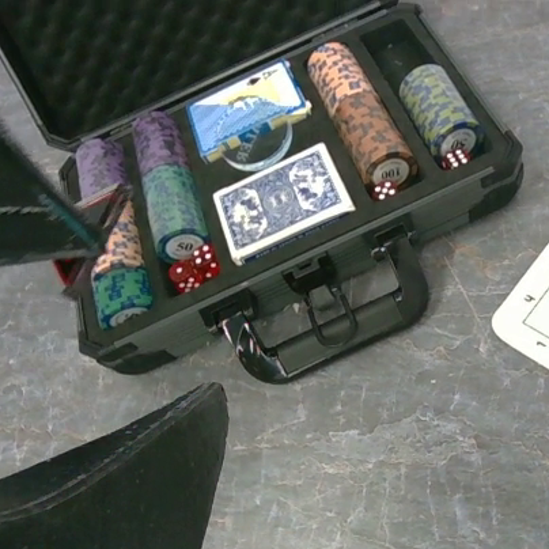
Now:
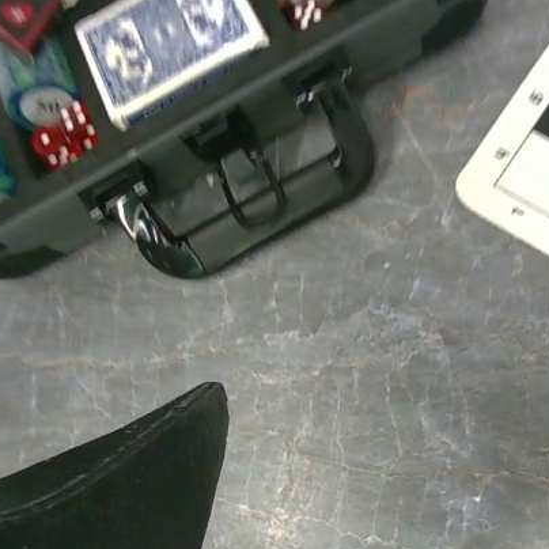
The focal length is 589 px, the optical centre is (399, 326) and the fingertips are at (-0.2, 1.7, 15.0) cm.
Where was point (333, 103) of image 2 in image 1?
[399, 254]
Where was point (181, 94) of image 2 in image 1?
[285, 242]
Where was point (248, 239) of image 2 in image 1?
[323, 354]
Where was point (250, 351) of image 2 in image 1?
[317, 444]
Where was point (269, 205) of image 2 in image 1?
[344, 328]
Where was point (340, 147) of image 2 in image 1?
[402, 287]
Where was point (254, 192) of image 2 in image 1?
[331, 318]
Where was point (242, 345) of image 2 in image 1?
[310, 440]
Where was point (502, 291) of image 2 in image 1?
[526, 407]
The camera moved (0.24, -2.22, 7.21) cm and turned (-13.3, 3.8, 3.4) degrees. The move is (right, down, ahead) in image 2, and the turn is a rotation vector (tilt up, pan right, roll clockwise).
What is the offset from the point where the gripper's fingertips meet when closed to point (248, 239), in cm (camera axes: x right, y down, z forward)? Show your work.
Same point in image 1: (323, 354)
Lens distortion: small
Corrected for the turn = (323, 354) rotated by (13.3, -3.8, -3.4) degrees = (279, 221)
Disparity in x = 279 - 248 = 31 px
Pixels from centre = 279 - 399 = -120 px
Depth = (focal length × move right - pixels from centre × move ahead) / disparity = (589 × 0.24 - (-120) × 7.21) / 31 = (141.36 - (-865.2)) / 31 = 1006.56 / 31 = 32.5 cm
Right of the camera = (x - centre x) × depth / focal length = (248 - 399) × 32.5 / 589 = -8.3 cm
Down from the camera = (y - centre y) × depth / focal length = (239 - 326) × 32.5 / 589 = -4.8 cm
Offset = (right, down, depth) - fingertips = (-8.3, -4.8, 32.5) - (-0.2, 1.7, 15.0) = (-8.1, -6.5, 17.5) cm
Between the fingers? no
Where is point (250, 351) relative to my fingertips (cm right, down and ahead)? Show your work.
Same point in image 1: (317, 444)
Lens distortion: small
Corrected for the turn = (317, 444) rotated by (13.3, -3.8, -3.4) degrees = (282, 312)
Disparity in y = 312 - 351 = -39 px
Pixels from centre = 312 - 326 = -14 px
Depth = (focal length × move down - pixels from centre × move ahead) / disparity = (589 × (-2.22) - (-14) × 7.21) / (-39) = (-1307.58 - (-100.94)) / (-39) = -1206.64 / (-39) = 30.9 cm
Right of the camera = (x - centre x) × depth / focal length = (250 - 399) × 30.9 / 589 = -7.8 cm
Down from the camera = (y - centre y) × depth / focal length = (351 - 326) × 30.9 / 589 = 1.3 cm
Offset = (right, down, depth) - fingertips = (-7.8, 1.3, 30.9) - (-0.2, 1.7, 15.0) = (-7.6, -0.4, 15.9) cm
Between the fingers? no
